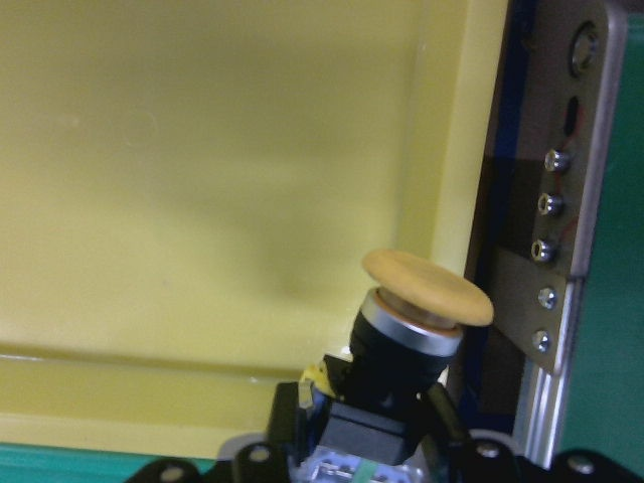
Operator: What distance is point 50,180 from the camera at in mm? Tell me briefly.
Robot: The camera depth at point 50,180 is 201 millimetres.
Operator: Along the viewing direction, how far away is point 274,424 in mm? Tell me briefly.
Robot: The camera sees point 274,424 at a depth of 124 millimetres.
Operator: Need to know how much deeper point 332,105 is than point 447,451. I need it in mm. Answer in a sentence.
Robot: Behind point 447,451, at a greater camera distance, sits point 332,105, by 85 millimetres.
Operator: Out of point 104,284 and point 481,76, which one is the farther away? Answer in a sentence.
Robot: In this photo, of point 104,284 and point 481,76, the more distant one is point 104,284.
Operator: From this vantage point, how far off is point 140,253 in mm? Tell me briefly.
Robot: Looking through the camera, point 140,253 is about 207 millimetres away.
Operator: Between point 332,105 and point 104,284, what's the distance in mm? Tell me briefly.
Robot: From point 332,105 to point 104,284 it is 128 millimetres.
